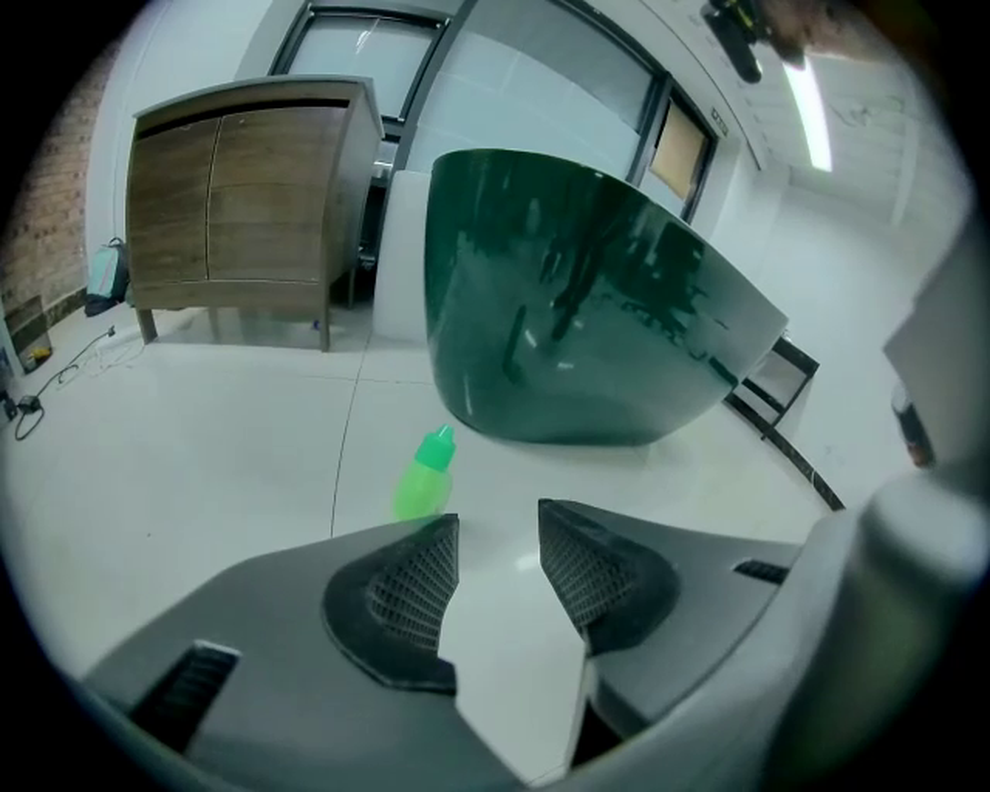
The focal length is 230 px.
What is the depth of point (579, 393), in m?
0.429
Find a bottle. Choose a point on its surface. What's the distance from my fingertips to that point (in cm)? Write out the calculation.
Where the fingertips would meet: at (513, 498), depth ≈ 11.0 cm
Bottle: at (424, 488), depth ≈ 18.6 cm
Forward = object depth − fingertip depth = 18.6 − 11.0 = 7.6 cm
Right of the fingertips ≈ -7.0 cm
Down from the fingertips ≈ 2.9 cm
Total distance = √(forward² + right² + down²) = √(7.6² + (-7.0)² + 2.9²) = 10.7 cm
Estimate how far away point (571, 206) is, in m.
0.223
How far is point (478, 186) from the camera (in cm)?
24.7
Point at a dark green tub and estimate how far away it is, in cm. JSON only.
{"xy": [582, 317], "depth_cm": 31.6}
